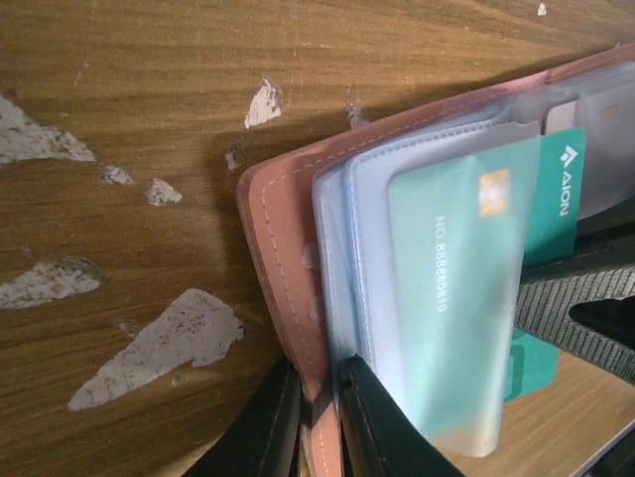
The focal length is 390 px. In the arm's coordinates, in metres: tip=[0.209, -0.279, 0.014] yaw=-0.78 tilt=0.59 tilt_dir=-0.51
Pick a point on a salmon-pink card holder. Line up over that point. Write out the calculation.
Salmon-pink card holder: at (283, 258)
Spot straight below the gripper: (319, 382)
Error right in the image ≈ -0.008 m
Error up in the image ≈ 0.034 m
Image right, in the arm's axes = (cos(yaw), sin(yaw)) = (cos(-0.78), sin(-0.78)) = (0.711, -0.703)
Image up, in the arm's axes = (-sin(yaw), cos(yaw)) = (0.703, 0.711)
Move = error right × image right + error up × image up = -0.008 × (0.711, -0.703) + 0.034 × (0.703, 0.711) = (0.018, 0.030) m
Target = tip + move = (0.209, -0.279) + (0.018, 0.030) = (0.227, -0.249) m
Length of the move = √(0.018² + 0.030²) = 0.035 m
Lined up before the move (within 0.02 m)? 0.035 ≥ 0.02, so no
